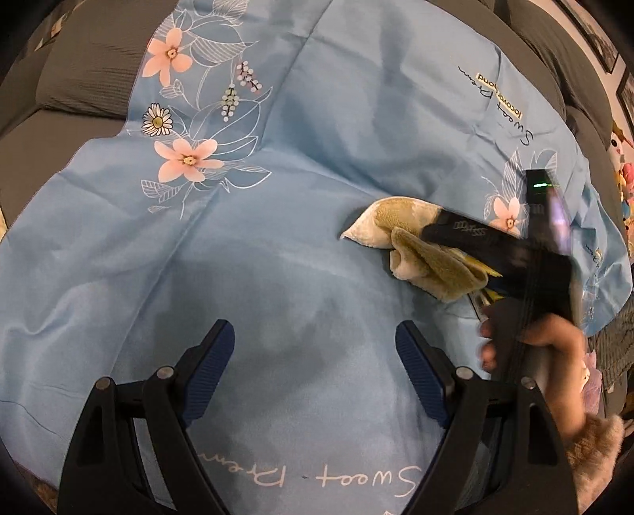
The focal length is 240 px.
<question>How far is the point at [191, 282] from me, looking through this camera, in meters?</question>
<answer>Roughly 0.170 meters from the viewpoint.</answer>
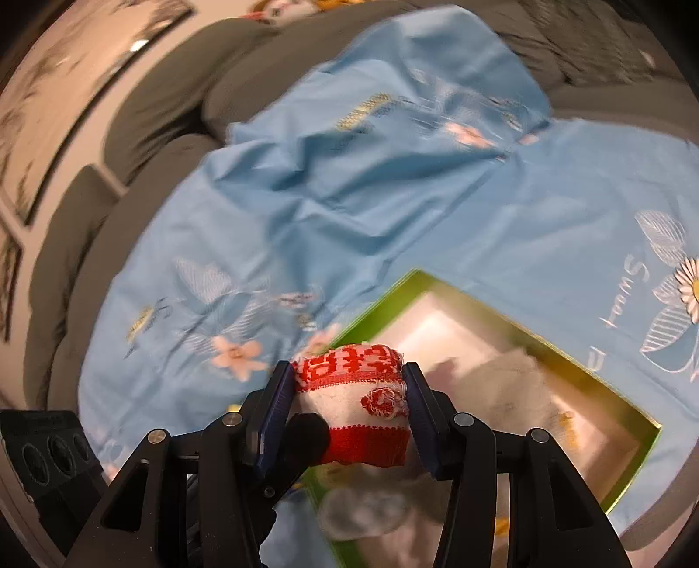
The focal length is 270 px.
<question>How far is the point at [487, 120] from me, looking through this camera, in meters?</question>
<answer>Roughly 0.373 meters from the viewpoint.</answer>
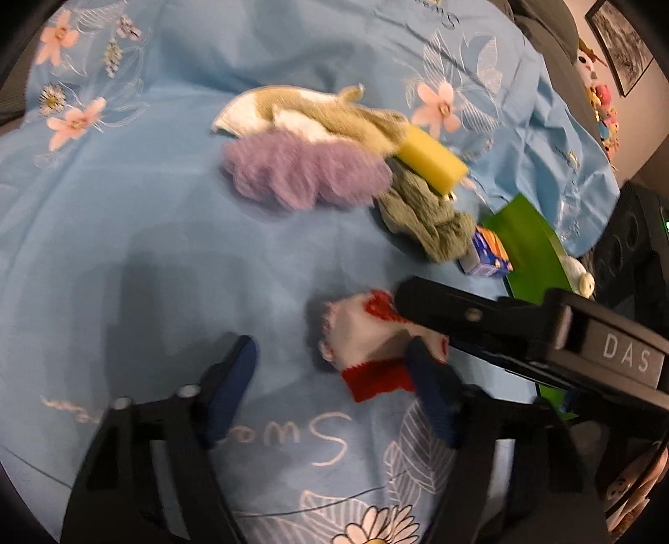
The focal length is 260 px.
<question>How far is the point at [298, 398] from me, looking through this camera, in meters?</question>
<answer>Roughly 0.119 meters from the viewpoint.</answer>
